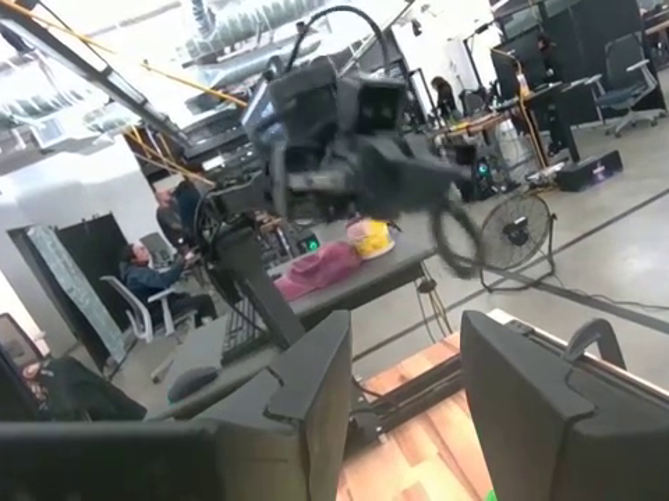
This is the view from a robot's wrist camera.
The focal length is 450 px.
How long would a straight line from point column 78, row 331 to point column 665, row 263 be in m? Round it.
5.5

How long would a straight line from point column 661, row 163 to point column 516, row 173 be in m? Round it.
1.4

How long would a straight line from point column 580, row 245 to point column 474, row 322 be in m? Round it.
3.4

